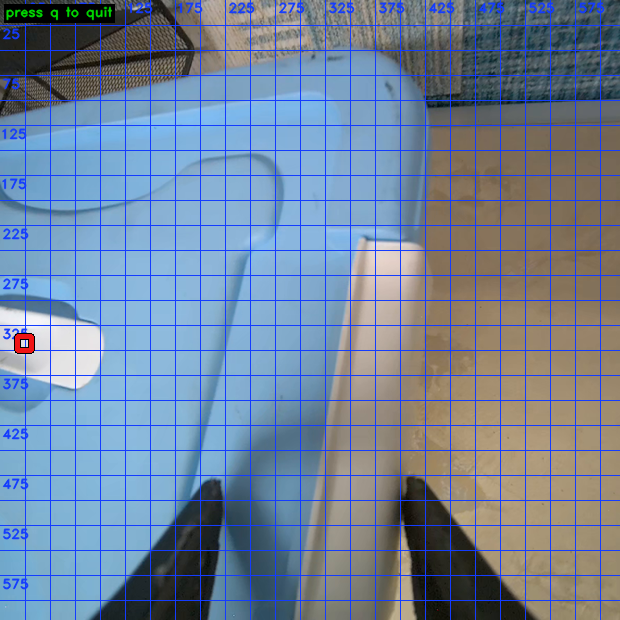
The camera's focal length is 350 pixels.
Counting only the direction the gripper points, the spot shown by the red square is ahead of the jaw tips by 6.7 cm.
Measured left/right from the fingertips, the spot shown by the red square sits 12.3 cm to the left.
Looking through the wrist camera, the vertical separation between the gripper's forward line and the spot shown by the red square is 0.6 cm up.
